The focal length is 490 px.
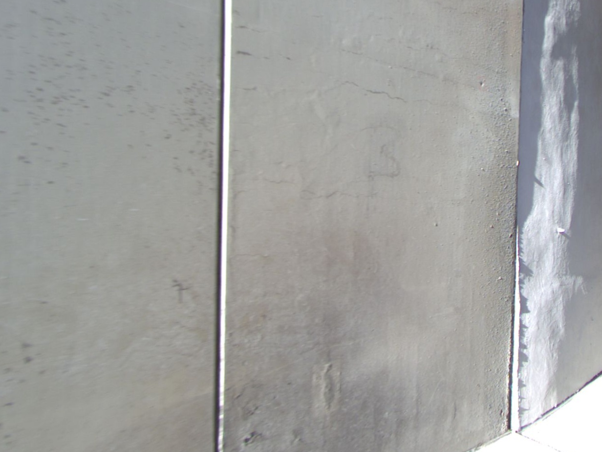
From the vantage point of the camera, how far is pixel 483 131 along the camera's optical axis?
2706mm

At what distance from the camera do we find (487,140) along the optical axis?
108 inches

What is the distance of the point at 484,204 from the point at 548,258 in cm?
83

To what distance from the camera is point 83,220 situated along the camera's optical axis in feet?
5.21

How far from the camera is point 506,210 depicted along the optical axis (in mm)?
2884

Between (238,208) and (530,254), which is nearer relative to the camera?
(238,208)

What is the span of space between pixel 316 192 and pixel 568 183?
2.32 metres

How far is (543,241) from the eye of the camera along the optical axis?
3.17 meters

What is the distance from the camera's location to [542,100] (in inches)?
122

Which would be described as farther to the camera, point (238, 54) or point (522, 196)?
point (522, 196)

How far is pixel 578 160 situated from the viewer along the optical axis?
348cm

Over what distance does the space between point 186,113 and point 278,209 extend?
0.52m

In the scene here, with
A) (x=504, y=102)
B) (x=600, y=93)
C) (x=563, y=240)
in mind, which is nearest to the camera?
(x=504, y=102)

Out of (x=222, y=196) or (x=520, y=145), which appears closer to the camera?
(x=222, y=196)

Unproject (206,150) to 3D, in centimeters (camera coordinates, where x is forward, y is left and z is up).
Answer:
(176, 33, 26)

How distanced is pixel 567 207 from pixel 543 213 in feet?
1.20

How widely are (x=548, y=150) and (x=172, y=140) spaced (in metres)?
2.62

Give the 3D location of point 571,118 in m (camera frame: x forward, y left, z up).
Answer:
(3.37, -2.00, 0.76)

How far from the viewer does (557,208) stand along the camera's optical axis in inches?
129

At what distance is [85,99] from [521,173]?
8.22 ft

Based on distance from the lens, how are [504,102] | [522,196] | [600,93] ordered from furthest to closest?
[600,93] → [522,196] → [504,102]

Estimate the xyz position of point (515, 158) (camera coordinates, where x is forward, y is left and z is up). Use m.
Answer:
(2.91, -1.34, 0.41)

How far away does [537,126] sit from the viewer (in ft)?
10.1
